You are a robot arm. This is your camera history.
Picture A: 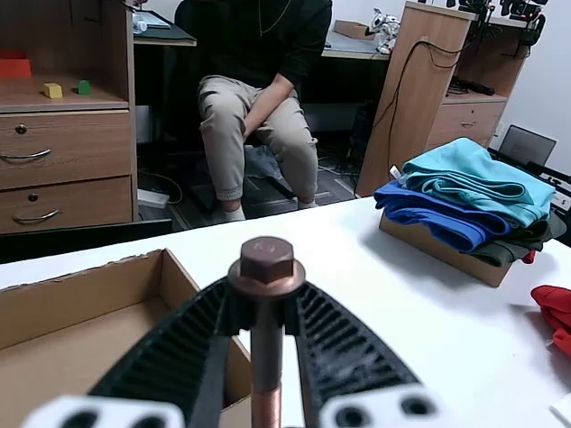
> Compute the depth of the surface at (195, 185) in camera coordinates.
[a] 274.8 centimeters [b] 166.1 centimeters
b
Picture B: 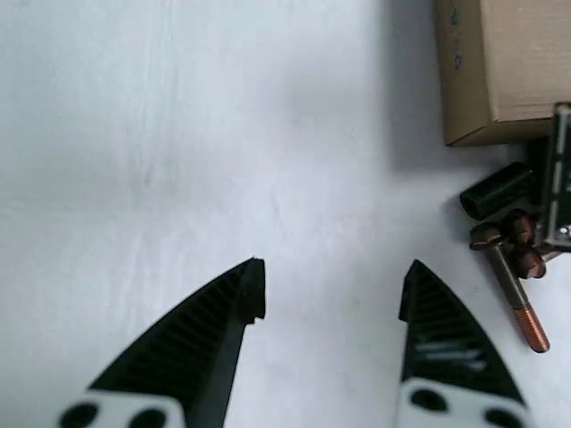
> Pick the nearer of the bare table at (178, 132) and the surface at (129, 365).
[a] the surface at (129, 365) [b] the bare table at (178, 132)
a
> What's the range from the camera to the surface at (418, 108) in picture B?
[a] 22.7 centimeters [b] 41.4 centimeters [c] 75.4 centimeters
a
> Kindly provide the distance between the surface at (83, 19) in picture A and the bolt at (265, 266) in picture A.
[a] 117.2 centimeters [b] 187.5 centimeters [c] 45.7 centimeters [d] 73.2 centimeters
a
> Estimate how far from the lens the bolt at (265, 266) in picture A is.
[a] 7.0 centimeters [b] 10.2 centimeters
b
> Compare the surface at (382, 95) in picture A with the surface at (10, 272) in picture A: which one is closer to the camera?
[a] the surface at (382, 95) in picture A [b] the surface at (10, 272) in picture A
b
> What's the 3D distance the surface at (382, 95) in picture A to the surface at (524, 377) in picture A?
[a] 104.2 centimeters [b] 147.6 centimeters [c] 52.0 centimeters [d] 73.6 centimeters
b
